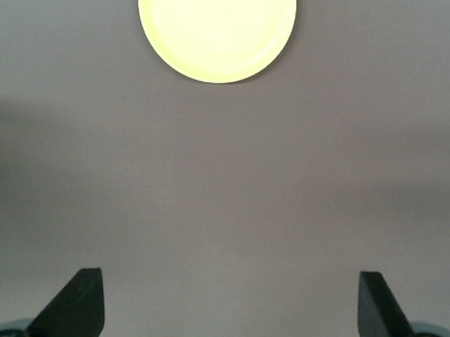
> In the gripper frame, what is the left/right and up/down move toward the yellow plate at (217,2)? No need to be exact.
0.04m left and 0.16m up
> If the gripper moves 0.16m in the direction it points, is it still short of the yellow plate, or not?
Yes
